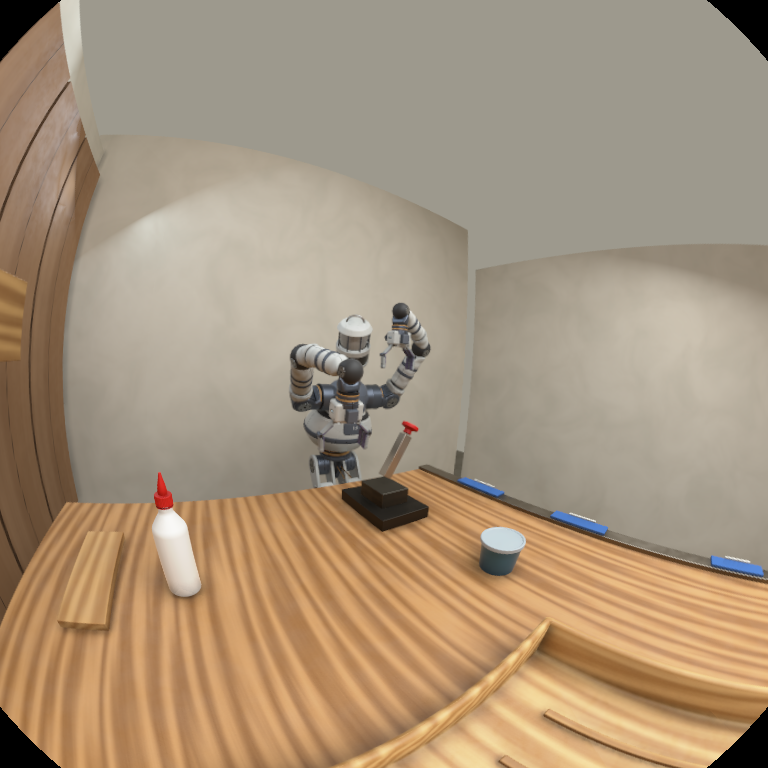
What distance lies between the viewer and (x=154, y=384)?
1340mm

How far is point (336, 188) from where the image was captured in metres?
1.842

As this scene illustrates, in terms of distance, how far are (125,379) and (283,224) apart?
4.376 ft

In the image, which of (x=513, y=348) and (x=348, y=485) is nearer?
(x=348, y=485)

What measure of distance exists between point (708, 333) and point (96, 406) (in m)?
3.688

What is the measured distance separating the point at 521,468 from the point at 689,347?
1673mm

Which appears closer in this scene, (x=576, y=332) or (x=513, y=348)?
(x=576, y=332)

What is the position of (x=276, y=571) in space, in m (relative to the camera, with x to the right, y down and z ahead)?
(-0.216, 0.377, 0.501)

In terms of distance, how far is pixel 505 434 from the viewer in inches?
98.39

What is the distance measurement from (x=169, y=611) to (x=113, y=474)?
1495mm

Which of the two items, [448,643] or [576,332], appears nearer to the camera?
[448,643]

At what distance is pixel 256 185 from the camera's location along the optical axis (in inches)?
59.91

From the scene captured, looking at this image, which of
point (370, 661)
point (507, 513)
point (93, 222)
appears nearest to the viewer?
point (370, 661)

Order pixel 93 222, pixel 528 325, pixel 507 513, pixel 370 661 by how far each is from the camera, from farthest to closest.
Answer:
pixel 528 325
pixel 93 222
pixel 507 513
pixel 370 661

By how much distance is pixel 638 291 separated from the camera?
152.2cm

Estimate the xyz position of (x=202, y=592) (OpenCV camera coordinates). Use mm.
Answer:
(-329, 377, 386)

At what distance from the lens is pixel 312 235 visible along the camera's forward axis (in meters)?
1.796

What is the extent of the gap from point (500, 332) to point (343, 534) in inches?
92.52

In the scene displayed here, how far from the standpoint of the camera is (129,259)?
1.158m

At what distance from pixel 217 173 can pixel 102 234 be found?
797 millimetres

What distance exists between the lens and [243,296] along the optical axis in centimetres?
159.7

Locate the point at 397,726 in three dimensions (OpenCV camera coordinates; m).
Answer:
(0.016, 0.412, 0.193)

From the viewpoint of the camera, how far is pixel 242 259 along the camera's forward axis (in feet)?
5.120
